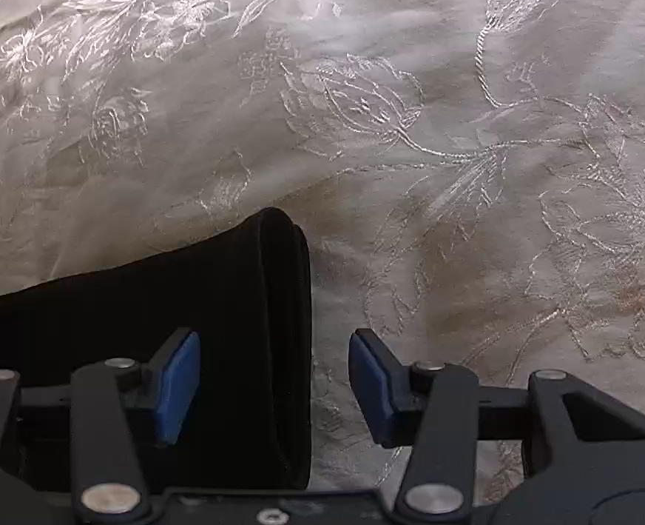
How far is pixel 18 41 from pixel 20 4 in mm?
60

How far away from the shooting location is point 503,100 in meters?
0.20

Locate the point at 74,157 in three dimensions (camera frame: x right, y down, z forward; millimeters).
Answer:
(-135, -56, 275)

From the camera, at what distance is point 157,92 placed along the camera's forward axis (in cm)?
26.1

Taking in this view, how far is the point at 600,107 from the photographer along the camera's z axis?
17.8cm

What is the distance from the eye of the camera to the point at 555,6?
0.20 meters

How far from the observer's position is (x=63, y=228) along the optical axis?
26.1 centimetres

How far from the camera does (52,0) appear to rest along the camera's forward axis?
361 millimetres

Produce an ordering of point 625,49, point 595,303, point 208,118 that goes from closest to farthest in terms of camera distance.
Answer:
point 595,303
point 625,49
point 208,118

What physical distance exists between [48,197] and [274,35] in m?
0.15

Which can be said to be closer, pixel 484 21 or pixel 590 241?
pixel 590 241

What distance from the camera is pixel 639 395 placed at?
0.470 feet

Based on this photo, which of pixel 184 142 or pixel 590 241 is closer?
pixel 590 241

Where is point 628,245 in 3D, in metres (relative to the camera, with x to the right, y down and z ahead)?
(0.100, -0.003, 0.160)

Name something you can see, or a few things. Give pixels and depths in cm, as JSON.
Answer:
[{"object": "bedspread", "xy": [408, 15], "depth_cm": 22.6}]

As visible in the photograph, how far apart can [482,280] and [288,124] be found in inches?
4.09

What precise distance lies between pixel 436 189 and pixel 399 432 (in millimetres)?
117

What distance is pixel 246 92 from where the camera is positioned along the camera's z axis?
0.780ft
